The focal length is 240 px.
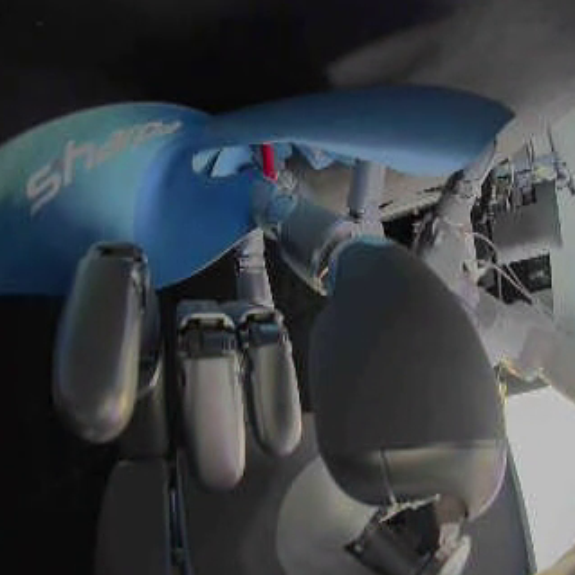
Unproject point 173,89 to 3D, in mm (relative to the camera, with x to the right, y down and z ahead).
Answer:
(-47, -64, 81)

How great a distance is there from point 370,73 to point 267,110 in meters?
0.066

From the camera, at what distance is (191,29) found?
5.9 centimetres

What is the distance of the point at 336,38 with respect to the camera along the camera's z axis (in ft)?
0.258

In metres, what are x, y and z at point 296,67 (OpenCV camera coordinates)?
(0.003, -0.078, 0.091)

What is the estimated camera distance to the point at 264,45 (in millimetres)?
76

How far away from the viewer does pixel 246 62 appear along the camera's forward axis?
81 millimetres

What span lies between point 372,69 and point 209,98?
0.081 meters

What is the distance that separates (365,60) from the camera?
0.093m

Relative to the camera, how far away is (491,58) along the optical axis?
90mm

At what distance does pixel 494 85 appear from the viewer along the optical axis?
0.119m

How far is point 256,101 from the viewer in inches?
4.16

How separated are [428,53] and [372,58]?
0.111 ft

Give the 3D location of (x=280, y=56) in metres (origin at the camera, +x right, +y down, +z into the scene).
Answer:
(-0.004, -0.076, 0.083)

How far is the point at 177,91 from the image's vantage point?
0.082 meters

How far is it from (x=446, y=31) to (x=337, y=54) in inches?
2.20
